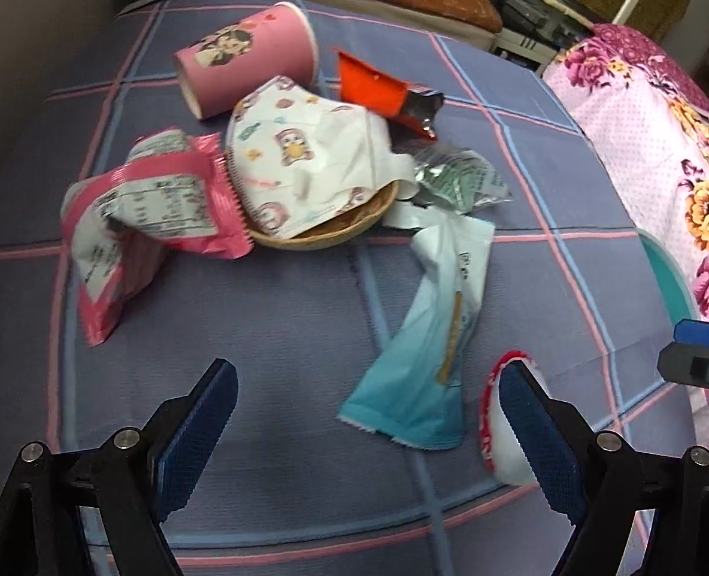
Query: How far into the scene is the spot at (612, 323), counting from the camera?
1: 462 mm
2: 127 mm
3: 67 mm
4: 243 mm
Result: 4
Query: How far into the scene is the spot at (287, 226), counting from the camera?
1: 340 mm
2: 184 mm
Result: 2
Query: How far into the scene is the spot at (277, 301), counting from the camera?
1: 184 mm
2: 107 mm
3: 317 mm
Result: 1
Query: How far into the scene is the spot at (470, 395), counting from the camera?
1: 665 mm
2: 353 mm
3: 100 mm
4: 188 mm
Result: 4
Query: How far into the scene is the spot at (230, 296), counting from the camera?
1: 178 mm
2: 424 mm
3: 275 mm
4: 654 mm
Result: 1
